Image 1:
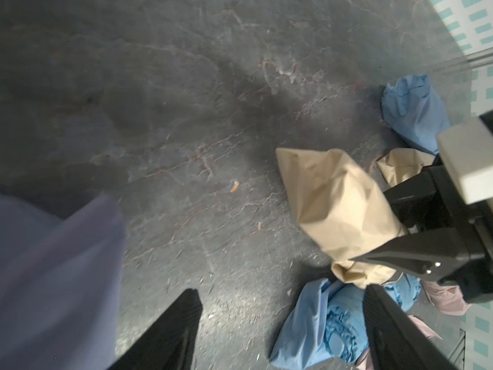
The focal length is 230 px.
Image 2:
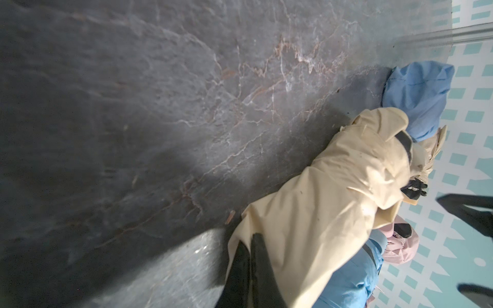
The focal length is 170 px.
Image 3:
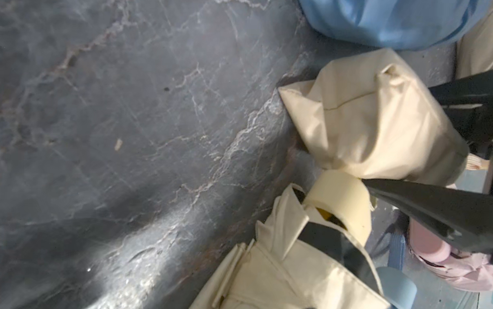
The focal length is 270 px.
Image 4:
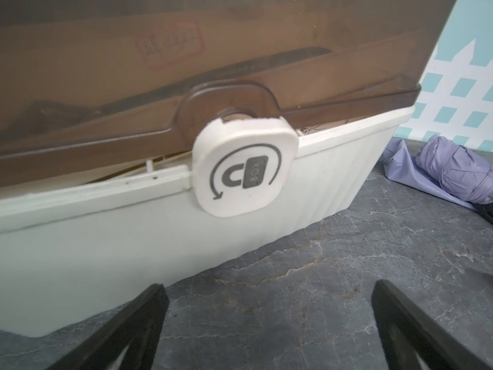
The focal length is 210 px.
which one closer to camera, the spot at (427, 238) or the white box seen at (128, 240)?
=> The white box seen at (128, 240).
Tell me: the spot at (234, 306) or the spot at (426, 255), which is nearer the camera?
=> The spot at (234, 306).
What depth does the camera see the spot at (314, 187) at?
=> Around 15.8cm.
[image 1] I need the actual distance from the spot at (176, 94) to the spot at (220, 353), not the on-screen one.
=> Around 17.6cm.
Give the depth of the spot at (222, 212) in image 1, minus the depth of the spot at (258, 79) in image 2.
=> 8.0cm.
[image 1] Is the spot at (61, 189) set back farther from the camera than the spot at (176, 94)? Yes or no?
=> No.
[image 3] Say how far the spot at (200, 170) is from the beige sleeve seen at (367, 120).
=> Around 8.8cm.
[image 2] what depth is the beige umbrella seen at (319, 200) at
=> Around 10.7cm.
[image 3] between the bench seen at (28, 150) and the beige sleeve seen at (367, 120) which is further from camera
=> The beige sleeve.
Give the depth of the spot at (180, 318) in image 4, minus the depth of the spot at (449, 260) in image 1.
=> 3.5cm.
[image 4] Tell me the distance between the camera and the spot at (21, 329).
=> Around 14.2cm.
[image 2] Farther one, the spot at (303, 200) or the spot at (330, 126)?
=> The spot at (330, 126).
